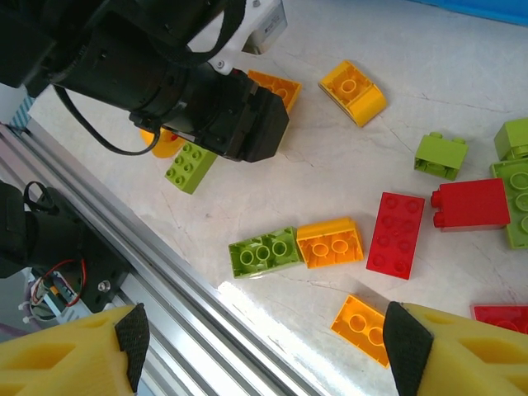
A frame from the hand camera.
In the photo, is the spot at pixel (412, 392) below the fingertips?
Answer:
yes
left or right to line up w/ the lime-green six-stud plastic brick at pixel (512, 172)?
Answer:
right
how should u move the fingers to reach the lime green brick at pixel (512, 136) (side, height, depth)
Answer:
right by 17.2 centimeters, then up by 1.3 centimeters, then forward by 15.1 centimeters
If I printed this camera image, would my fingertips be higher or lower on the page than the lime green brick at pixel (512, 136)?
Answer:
lower
